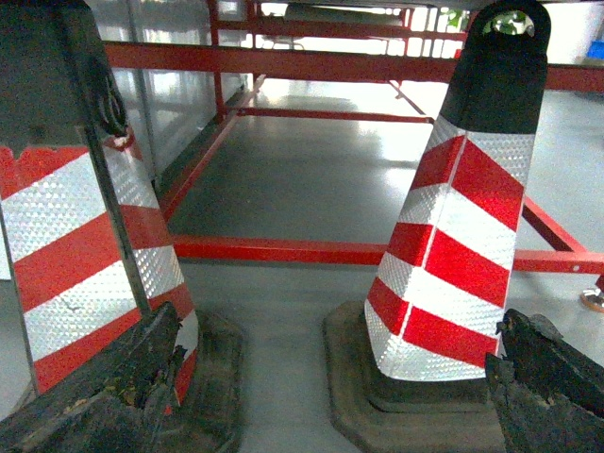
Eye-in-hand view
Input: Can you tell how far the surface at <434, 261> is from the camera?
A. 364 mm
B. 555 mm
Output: B
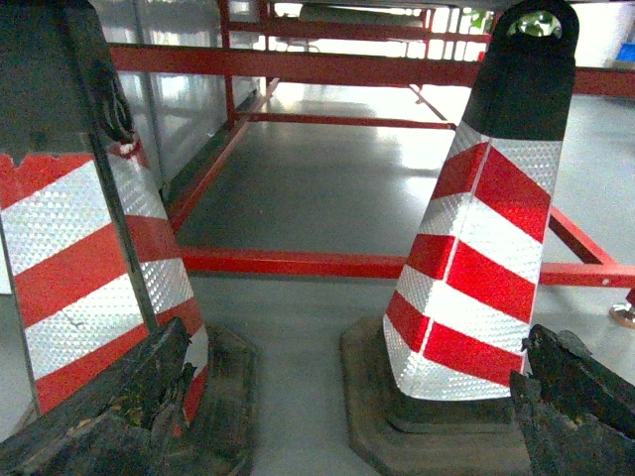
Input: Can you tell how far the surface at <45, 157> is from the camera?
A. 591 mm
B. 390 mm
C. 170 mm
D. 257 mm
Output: B
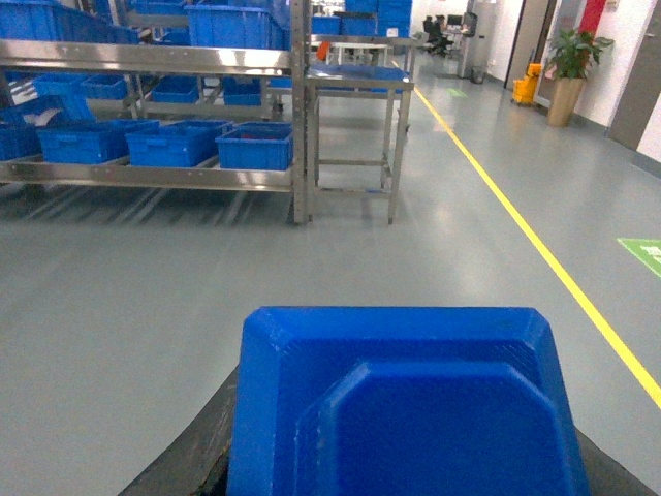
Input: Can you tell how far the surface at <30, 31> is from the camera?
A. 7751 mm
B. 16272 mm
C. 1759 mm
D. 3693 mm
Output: C
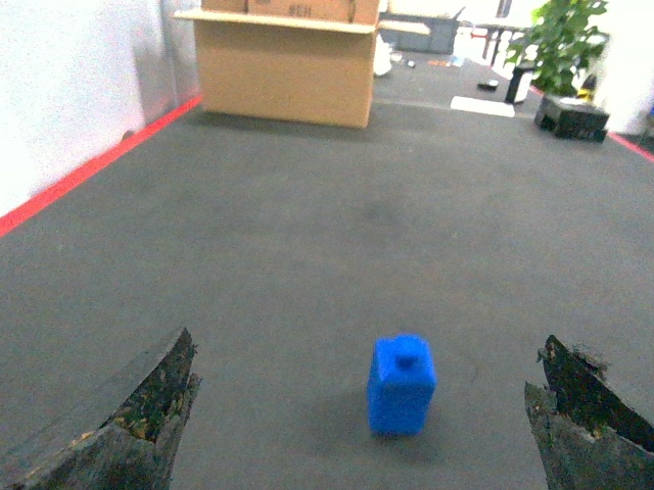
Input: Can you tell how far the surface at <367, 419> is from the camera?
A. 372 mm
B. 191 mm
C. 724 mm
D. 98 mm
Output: A
